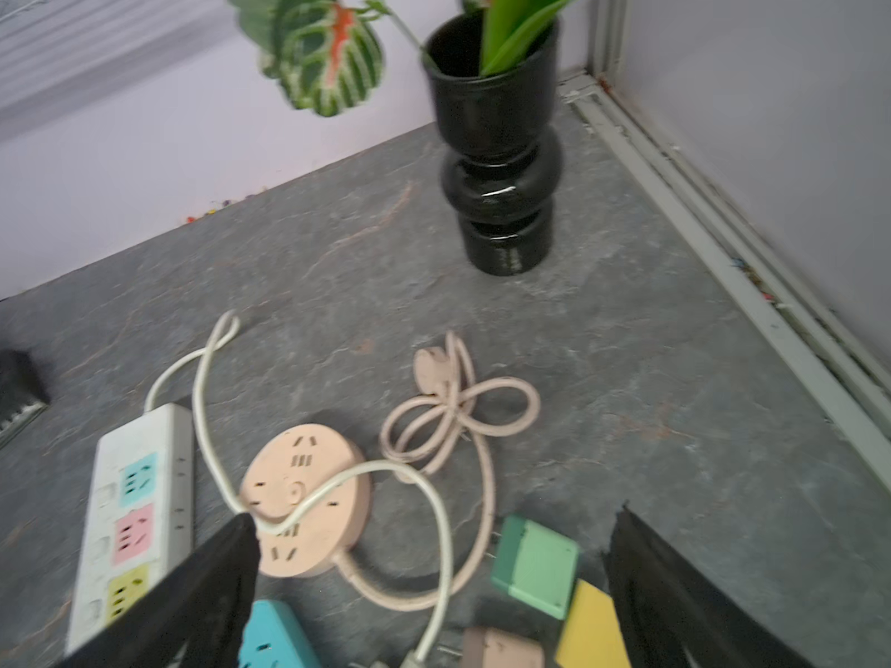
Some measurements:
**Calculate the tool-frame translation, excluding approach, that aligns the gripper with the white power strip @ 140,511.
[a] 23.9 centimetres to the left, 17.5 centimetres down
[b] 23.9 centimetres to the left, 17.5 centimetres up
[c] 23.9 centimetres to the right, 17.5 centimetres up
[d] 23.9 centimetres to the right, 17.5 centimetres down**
a

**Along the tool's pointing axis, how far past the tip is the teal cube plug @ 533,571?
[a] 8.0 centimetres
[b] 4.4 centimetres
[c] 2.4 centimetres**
a

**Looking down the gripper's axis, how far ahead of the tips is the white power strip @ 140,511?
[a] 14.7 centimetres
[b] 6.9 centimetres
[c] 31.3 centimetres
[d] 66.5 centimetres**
a

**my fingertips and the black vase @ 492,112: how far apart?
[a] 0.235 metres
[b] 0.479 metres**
a

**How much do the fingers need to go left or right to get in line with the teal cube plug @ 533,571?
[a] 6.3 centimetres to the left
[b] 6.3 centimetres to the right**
b

